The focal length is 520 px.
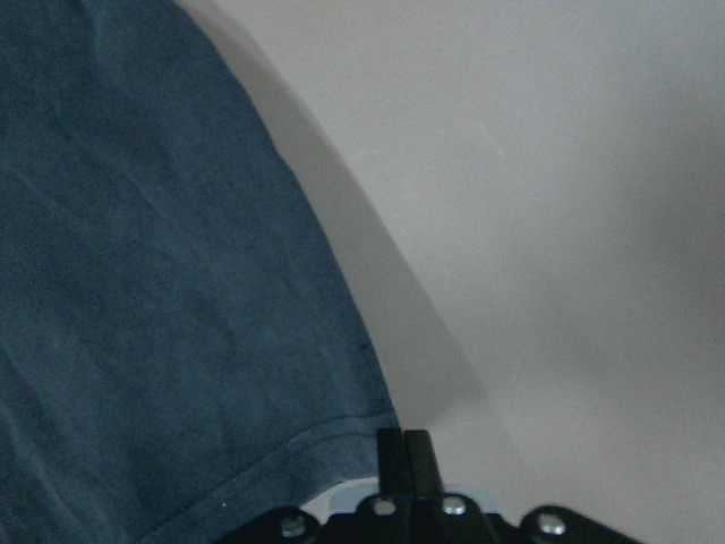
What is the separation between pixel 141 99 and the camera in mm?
194

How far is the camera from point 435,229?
0.199 metres

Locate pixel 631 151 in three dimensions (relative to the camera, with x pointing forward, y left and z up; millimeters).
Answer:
(198, -101, 45)

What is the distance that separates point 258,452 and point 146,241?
0.284ft

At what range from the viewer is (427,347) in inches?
7.77

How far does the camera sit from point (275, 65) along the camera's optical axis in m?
0.203

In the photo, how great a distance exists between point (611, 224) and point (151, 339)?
176 millimetres

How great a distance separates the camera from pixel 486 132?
0.656 feet

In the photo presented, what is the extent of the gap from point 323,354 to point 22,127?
13.9 centimetres

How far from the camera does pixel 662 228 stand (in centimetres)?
19.6

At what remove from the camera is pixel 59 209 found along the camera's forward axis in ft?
0.632

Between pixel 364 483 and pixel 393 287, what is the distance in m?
0.070

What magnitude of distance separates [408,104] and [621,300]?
0.358 feet

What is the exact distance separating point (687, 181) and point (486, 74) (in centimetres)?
8.6

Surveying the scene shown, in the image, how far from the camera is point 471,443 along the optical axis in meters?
0.196

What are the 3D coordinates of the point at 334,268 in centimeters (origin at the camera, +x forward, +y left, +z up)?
(19.0, 1.1, 0.1)

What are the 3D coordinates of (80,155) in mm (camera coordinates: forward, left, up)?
(194, 105, 42)

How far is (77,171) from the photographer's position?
0.635 feet
